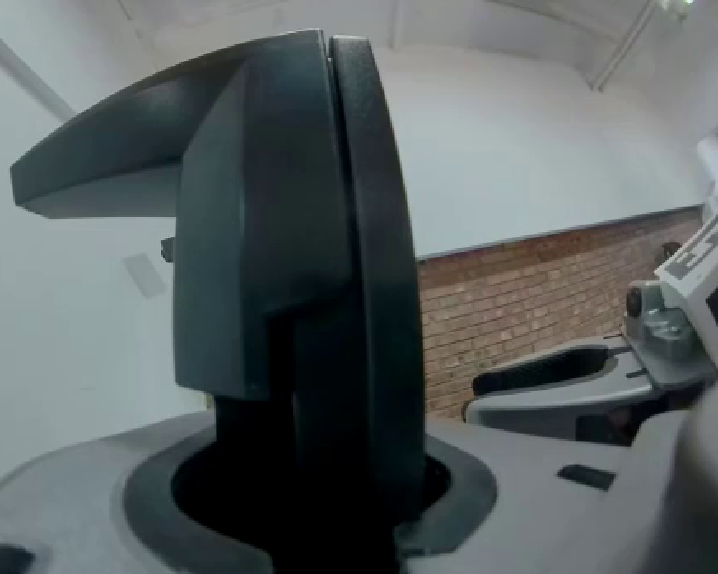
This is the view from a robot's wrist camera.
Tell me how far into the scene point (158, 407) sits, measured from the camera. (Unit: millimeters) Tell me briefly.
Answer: Measured from the camera, point (158, 407) is 803 millimeters away.
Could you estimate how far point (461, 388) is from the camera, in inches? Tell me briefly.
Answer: In camera coordinates, point (461, 388) has a depth of 46.1 inches.
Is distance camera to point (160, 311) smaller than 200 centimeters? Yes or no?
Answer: yes
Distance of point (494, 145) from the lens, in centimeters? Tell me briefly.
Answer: In camera coordinates, point (494, 145) has a depth of 125.2 centimeters.
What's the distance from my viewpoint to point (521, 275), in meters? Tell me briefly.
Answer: Point (521, 275) is at a depth of 1.308 meters.
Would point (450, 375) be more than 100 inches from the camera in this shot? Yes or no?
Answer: no
